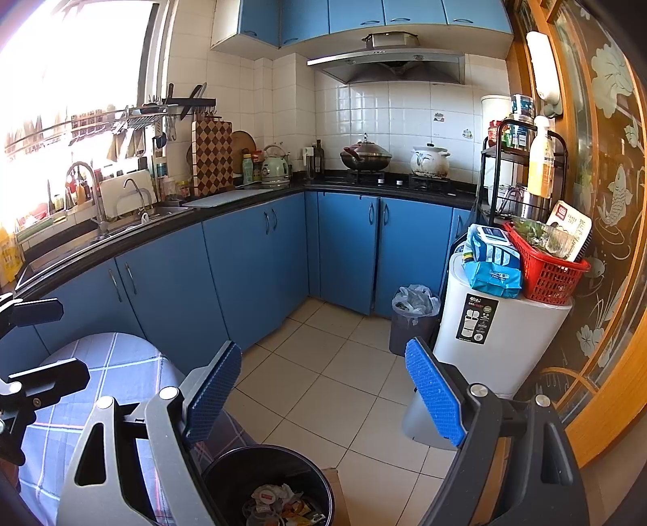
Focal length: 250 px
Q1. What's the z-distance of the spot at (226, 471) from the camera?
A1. 32.1 centimeters.

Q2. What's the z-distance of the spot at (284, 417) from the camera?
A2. 90.9 centimeters.

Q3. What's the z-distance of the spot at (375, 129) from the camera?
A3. 150.2 centimeters.

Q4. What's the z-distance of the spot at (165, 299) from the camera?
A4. 77.8 centimeters.

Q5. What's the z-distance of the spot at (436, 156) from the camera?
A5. 113.9 centimeters.

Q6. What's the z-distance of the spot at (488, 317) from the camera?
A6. 47.2 centimeters.

